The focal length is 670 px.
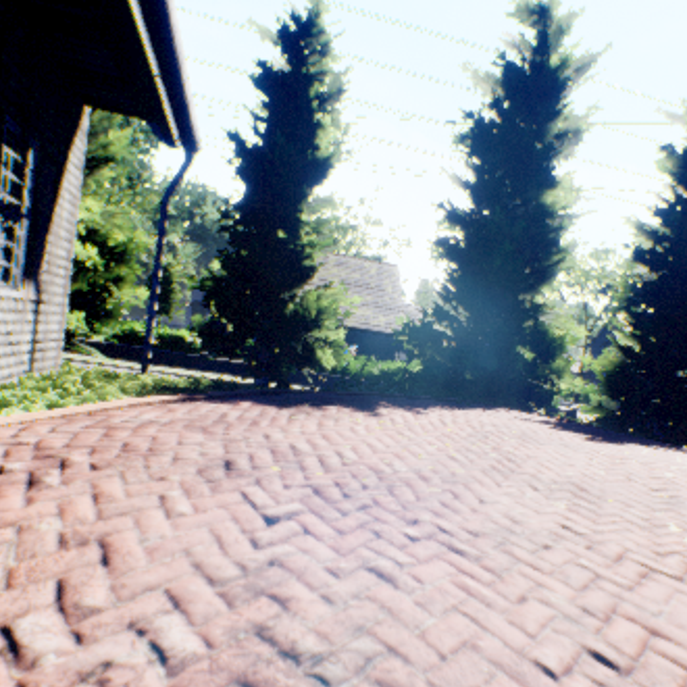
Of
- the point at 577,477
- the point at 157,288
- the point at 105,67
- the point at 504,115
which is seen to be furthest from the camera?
the point at 504,115

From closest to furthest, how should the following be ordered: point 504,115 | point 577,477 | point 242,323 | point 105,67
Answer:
point 577,477 → point 105,67 → point 242,323 → point 504,115

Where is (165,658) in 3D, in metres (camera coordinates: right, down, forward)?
(-0.57, 1.04, 2.14)

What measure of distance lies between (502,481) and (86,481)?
3233 mm

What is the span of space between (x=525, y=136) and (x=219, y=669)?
53.0ft

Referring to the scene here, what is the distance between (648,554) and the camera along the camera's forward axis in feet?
13.0

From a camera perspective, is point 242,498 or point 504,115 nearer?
point 242,498

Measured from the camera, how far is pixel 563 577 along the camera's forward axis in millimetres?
3362

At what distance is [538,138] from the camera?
634 inches

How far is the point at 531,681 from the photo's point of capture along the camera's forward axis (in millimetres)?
2223

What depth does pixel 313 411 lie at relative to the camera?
8210 millimetres

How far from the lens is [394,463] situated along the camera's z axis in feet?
18.9

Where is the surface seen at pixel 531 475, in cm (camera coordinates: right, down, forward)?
(174, 123, 587)

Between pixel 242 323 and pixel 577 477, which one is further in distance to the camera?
pixel 242 323

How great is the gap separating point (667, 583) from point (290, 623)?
88.2 inches

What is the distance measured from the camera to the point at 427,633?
2.53 m

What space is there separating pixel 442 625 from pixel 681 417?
1625 cm

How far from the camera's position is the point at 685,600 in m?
3.22

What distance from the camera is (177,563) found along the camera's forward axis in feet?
9.75

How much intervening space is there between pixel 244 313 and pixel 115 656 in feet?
43.6

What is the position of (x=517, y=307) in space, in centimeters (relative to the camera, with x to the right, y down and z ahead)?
(430, -83, 1606)

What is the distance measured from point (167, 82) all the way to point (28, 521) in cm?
489

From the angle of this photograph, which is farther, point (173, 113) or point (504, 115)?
point (504, 115)
